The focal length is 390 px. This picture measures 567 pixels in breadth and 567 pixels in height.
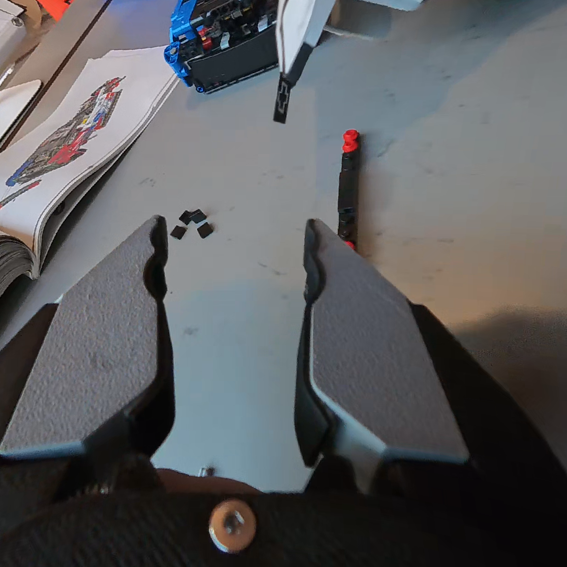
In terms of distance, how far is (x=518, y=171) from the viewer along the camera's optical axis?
173 millimetres

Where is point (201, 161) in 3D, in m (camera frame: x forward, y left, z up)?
(0.264, 0.060, 0.088)

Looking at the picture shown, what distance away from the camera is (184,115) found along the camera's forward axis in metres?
0.30

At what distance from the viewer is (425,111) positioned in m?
0.21

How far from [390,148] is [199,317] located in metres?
0.13

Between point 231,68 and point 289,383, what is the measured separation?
23.5 cm

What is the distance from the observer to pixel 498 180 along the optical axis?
175 mm

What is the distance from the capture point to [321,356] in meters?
0.08

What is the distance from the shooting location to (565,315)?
0.474 ft

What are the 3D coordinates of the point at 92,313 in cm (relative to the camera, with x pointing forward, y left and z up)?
(8.5, 4.5, -0.7)

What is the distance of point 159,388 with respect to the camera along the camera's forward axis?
71mm

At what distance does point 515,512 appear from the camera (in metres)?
0.06

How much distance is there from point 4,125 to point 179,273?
1.514 ft

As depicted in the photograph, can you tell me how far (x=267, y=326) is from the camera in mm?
185

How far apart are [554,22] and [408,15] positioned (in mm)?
83

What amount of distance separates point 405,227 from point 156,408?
143mm

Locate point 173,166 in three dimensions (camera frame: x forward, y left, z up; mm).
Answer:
(274, 83, 88)
